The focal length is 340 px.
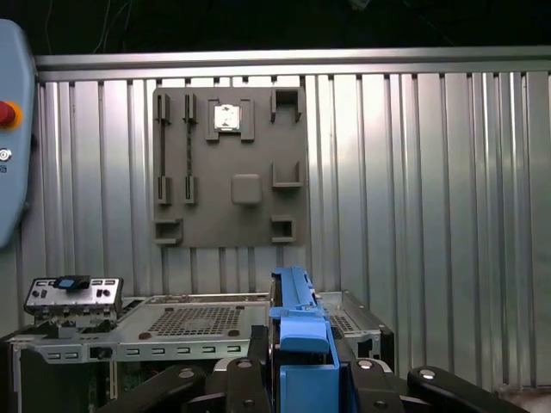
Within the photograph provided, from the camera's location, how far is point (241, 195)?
324 millimetres

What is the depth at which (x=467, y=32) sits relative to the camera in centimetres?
132.7

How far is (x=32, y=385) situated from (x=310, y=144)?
0.409 metres

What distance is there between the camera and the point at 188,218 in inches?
18.04

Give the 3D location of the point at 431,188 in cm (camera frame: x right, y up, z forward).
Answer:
(21.9, 3.2, 47.6)

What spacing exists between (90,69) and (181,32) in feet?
3.169

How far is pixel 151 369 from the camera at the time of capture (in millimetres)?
445

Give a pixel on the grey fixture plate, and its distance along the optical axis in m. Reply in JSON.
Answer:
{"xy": [232, 163], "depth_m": 0.459}

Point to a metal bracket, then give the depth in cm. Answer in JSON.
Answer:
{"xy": [72, 292], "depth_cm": 33.4}

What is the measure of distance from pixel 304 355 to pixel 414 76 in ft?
1.541

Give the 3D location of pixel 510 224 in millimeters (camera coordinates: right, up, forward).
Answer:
(333, -20, 479)

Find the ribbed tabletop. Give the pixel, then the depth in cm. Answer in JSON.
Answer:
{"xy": [430, 215], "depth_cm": 47.5}

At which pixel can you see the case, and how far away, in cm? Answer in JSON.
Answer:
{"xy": [215, 323], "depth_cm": 34.0}

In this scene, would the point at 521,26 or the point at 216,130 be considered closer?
the point at 216,130

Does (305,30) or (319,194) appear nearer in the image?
(319,194)

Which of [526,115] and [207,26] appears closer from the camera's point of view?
[526,115]

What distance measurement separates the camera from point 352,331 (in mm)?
314

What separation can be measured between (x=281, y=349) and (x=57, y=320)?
0.314 m

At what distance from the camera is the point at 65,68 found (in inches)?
18.14

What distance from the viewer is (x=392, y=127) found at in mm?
474

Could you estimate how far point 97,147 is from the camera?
0.462 m
